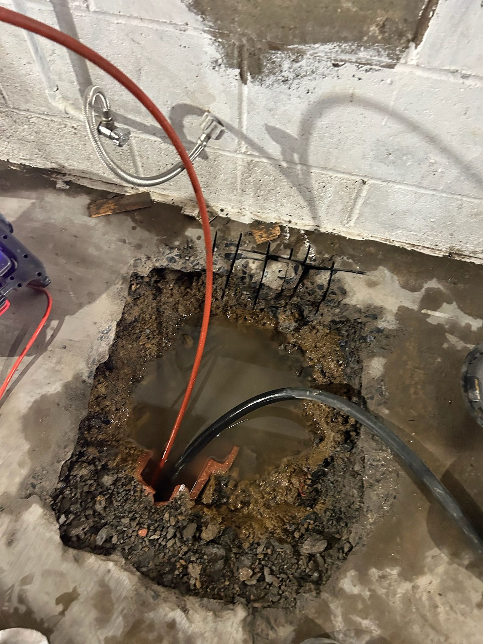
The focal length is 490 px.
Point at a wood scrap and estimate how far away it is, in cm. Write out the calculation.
Position in the image: (119, 204)
Edge pixels: (89, 210), (151, 199)
Apparent size = √((151 − 89)² + (210 − 199)²) = 63 px
Real size ≈ 11.5 cm
Distance = focal length × real size / apparent size = 490 × 11.5 / 63 = 89.4 cm
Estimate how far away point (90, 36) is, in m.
0.692
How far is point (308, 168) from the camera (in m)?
0.775
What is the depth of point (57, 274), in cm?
82.0
